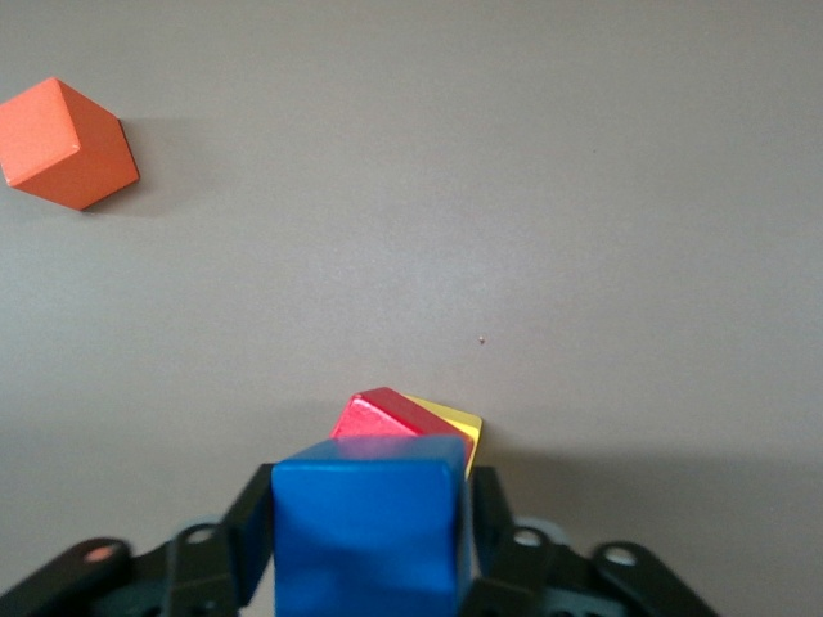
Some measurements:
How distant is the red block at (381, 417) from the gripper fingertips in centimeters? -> 3.0
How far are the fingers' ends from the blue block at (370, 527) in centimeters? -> 3.1
